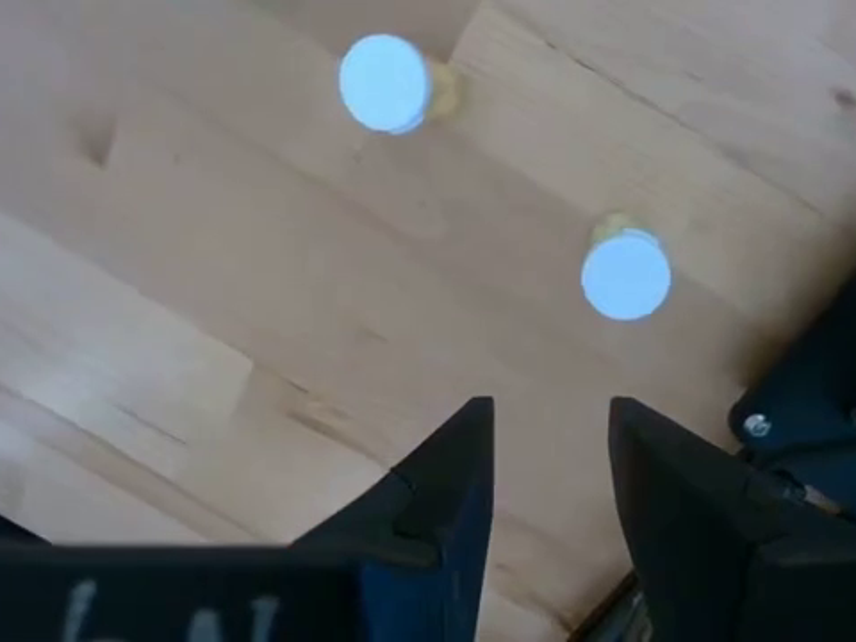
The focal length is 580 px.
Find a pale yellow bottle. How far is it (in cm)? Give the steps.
Location: (398, 86)
Edge pixels: (372, 129), (420, 50)
Apparent span = sqrt((420 - 372)**2 + (129 - 50)**2) = 92 px
Real span ~ 2.6 cm
Depth = focal length * real span / apparent span = 580 * 2.6 / 92 = 16.4 cm
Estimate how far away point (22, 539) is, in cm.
34.8
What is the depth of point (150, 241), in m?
0.268
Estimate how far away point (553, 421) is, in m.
0.266
